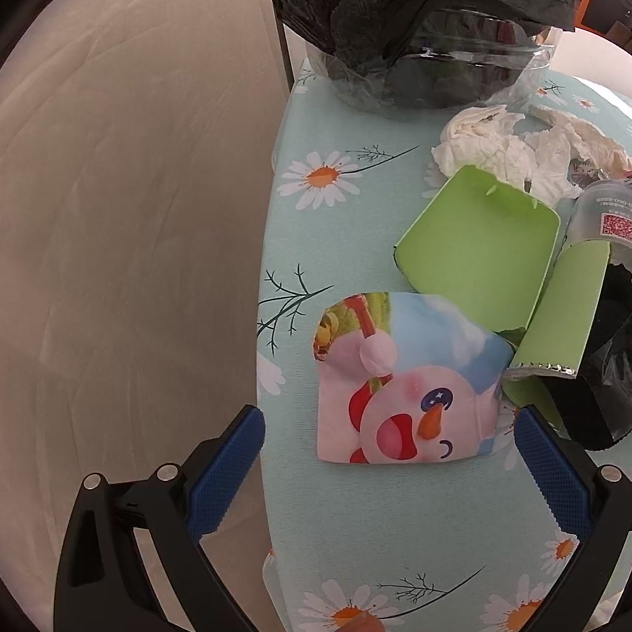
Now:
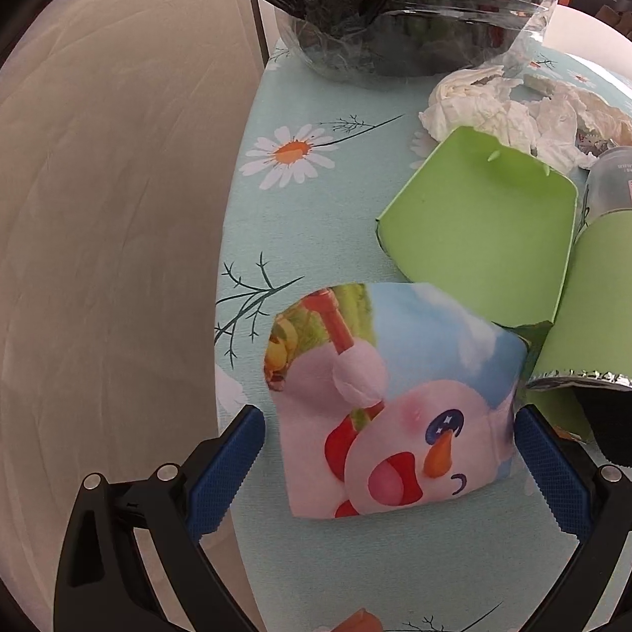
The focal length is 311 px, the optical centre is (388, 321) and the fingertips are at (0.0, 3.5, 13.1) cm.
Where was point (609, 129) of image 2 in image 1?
[602, 159]
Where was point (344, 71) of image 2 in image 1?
[368, 103]
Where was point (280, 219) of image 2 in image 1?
[313, 237]
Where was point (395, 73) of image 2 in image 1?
[413, 107]
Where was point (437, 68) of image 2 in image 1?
[449, 103]
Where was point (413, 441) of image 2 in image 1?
[412, 407]
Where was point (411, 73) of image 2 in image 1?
[426, 107]
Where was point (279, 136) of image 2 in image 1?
[311, 160]
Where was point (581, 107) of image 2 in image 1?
[577, 139]
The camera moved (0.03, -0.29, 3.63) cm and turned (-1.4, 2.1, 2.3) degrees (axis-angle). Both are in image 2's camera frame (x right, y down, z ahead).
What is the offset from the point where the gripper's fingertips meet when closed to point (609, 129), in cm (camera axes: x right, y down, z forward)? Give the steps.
In image 1: (602, 159)
Lens distortion: too large to triangulate
Depth by eye ~ 16.1 cm
Right of the camera ~ 17.3 cm
Down from the camera ~ -15.0 cm
Offset = (right, down, depth) - fingertips = (17.3, -15.0, 16.1) - (0.0, 3.5, 13.1) = (17.3, -18.5, 3.0) cm
Would closing now pinch that exact spot? no
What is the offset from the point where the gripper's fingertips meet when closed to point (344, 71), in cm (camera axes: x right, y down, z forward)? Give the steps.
In image 1: (368, 103)
Lens distortion: too large to triangulate
Depth by eye ~ 17.2 cm
Right of the camera ~ -3.2 cm
Down from the camera ~ -18.4 cm
Offset = (right, down, depth) - fingertips = (-3.2, -18.4, 17.2) - (0.0, 3.5, 13.1) = (-3.2, -21.9, 4.1) cm
Would closing now pinch that exact spot? no
